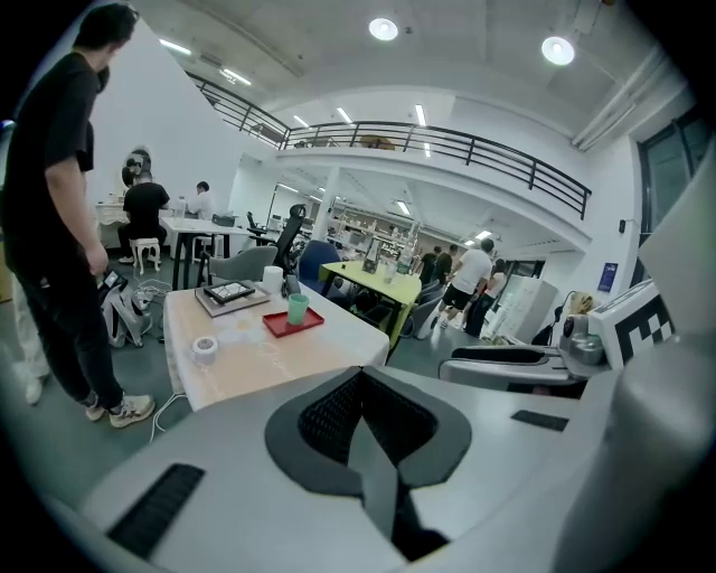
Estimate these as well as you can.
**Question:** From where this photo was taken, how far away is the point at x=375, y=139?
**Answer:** 318.0 centimeters

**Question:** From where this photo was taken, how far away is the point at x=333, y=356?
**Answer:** 45.7 centimeters

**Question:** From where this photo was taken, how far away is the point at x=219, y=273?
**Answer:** 84.1 centimeters

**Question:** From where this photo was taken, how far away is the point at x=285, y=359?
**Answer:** 38.7 centimeters

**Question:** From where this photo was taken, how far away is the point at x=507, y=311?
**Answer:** 337.8 centimeters

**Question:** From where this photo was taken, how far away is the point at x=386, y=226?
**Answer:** 360.5 centimeters

